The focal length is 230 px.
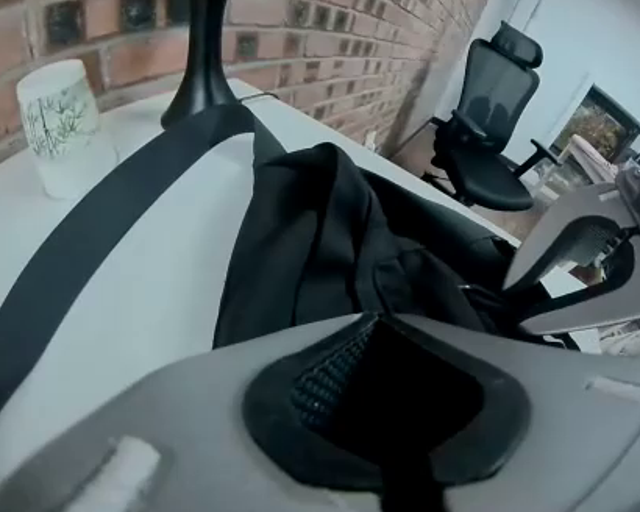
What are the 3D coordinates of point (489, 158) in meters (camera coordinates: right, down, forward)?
(0.878, -0.485, 0.953)

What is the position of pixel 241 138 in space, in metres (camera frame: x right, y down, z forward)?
(-0.087, -0.118, 0.226)

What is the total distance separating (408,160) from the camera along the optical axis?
5.206 ft

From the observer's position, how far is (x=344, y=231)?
5.30 inches

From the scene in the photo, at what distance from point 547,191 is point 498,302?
2.91 m

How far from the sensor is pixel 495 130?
36.29 inches

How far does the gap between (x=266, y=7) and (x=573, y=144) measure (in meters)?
1.77

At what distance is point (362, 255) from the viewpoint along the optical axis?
140 mm

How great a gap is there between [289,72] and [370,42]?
1.090ft

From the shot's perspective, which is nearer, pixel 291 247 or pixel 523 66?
pixel 291 247

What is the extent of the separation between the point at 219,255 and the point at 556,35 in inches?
117.99

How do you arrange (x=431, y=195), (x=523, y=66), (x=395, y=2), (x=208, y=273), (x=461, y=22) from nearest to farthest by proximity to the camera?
(x=208, y=273) → (x=431, y=195) → (x=395, y=2) → (x=523, y=66) → (x=461, y=22)

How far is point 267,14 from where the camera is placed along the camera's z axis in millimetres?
260

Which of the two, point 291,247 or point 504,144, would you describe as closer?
point 291,247

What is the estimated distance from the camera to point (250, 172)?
0.20 meters

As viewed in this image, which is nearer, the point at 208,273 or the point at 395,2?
the point at 208,273

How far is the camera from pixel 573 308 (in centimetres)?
9.2

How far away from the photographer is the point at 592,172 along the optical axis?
2.341 ft

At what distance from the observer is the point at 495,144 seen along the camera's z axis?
0.97 meters

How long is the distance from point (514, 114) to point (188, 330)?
152.0 centimetres

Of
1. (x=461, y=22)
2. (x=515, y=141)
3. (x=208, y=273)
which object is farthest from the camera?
(x=515, y=141)

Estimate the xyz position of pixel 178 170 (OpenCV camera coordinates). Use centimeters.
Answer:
(-12.1, -6.5, 18.2)

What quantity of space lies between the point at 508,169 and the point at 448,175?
0.43 metres
